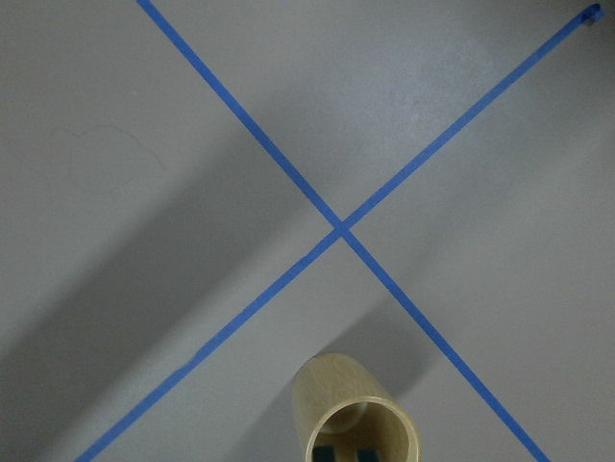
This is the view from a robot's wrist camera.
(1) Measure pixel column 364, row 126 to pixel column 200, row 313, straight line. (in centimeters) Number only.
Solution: 24.2
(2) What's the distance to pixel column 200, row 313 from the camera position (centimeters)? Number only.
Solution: 41.7
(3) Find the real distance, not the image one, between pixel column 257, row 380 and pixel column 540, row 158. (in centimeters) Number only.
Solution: 36.4
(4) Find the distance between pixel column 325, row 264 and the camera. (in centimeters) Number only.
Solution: 43.2
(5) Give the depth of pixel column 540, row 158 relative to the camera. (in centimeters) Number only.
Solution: 46.2
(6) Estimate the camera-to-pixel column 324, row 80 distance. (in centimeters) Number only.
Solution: 44.2
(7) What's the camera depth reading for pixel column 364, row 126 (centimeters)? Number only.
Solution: 44.4
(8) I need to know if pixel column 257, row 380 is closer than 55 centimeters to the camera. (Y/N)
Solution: Y
